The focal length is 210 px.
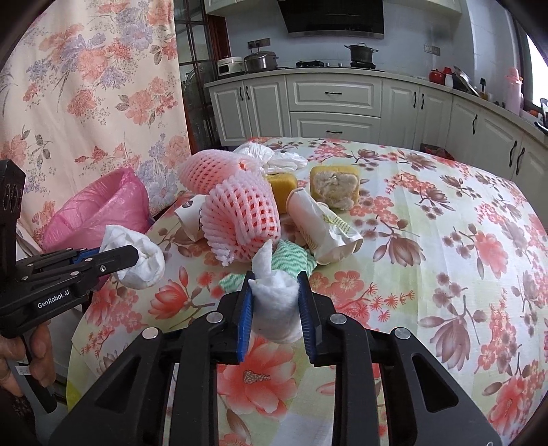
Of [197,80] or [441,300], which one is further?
[197,80]

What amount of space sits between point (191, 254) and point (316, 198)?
17.7 centimetres

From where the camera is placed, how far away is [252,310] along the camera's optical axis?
0.332 feet

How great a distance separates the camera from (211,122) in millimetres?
1975

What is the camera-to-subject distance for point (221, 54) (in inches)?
66.75

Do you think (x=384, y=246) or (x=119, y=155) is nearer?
(x=384, y=246)

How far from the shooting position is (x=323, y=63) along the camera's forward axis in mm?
1378

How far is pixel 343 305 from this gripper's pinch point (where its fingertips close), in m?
0.086

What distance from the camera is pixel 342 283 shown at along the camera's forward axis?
0.642ft

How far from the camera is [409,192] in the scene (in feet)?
0.942

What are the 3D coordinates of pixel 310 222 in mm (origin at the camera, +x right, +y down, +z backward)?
(35, -4, -210)

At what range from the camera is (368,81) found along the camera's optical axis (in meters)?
1.142

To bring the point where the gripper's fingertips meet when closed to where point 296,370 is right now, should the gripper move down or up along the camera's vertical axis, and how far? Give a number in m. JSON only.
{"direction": "down", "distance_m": 0.079}

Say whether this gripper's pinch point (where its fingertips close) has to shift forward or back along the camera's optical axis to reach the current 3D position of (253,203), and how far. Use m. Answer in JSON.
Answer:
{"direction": "forward", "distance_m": 0.066}

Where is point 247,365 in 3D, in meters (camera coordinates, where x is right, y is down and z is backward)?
(-0.023, 0.116, -0.149)

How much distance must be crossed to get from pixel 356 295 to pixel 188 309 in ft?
0.554

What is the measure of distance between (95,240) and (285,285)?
29.9cm

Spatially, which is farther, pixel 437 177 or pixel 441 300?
pixel 437 177

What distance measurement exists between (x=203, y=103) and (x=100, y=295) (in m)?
2.220

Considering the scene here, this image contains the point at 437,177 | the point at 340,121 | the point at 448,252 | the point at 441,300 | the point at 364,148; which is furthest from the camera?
the point at 340,121

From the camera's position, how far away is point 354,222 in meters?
0.255

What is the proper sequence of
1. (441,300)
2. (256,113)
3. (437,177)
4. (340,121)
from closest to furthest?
1. (441,300)
2. (437,177)
3. (340,121)
4. (256,113)

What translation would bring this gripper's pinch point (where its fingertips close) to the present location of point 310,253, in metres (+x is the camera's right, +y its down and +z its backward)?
(0.036, -0.009, -0.092)

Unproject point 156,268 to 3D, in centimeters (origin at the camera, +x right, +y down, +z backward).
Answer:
(-10.0, 3.5, -15.6)

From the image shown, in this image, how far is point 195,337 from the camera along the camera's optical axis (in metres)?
0.063

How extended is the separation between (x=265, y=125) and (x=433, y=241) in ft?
5.786

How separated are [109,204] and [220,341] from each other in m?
0.296
